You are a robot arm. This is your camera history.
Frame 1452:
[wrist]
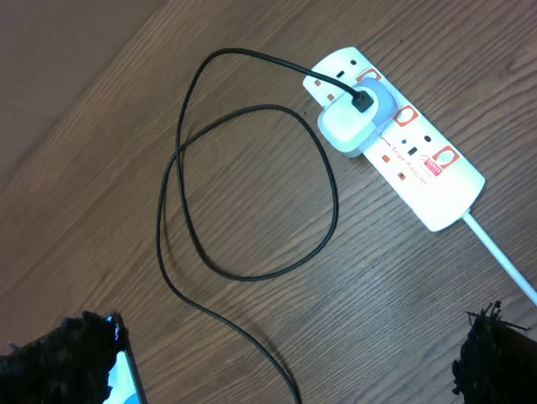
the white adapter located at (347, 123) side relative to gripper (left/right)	Right
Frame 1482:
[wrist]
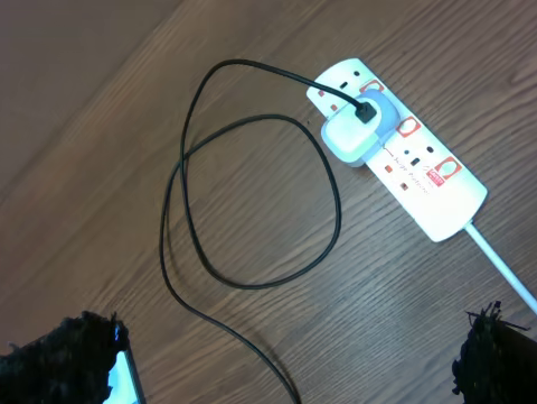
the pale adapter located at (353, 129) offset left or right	Right 53mm
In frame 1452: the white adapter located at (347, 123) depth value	331mm
